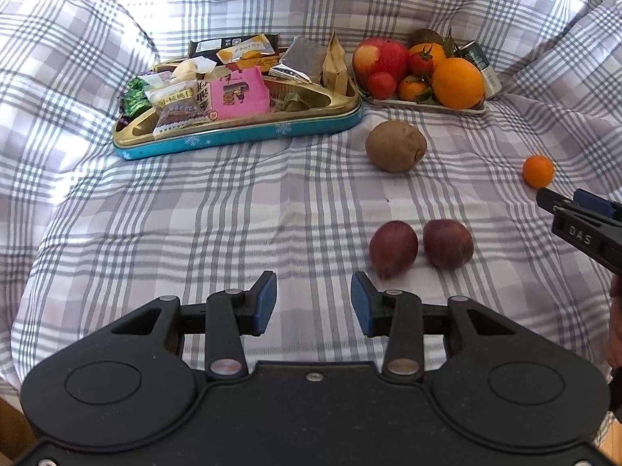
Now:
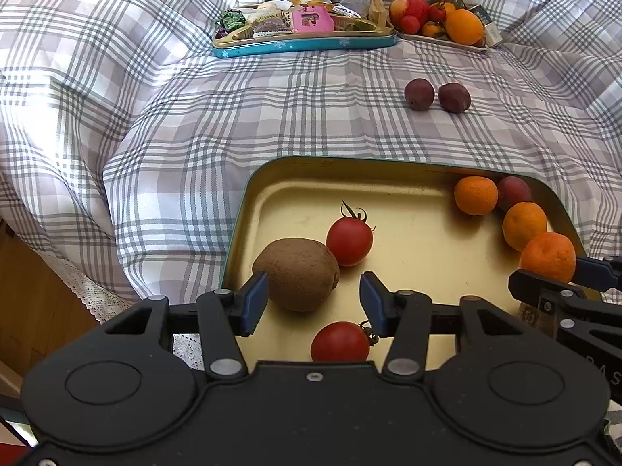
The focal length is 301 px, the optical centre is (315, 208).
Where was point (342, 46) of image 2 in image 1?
[281, 134]
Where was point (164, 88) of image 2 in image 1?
[59, 212]
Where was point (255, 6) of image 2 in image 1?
[174, 67]
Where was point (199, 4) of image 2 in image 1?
[103, 72]
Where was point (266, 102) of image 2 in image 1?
[162, 272]
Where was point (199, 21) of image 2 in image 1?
[101, 98]
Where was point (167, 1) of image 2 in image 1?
[54, 82]
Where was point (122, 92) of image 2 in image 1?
[12, 226]
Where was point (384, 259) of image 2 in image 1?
out of view
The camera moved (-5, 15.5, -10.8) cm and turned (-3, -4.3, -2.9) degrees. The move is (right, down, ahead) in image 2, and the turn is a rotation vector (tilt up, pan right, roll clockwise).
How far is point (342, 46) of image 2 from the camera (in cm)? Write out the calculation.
In image 1: (281, 134)
Lens distortion: too large to triangulate
Depth by eye ≈ 41.4 cm
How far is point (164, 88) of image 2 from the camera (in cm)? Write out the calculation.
In image 1: (59, 212)
Lens distortion: too large to triangulate
Depth by eye ≈ 38.0 cm
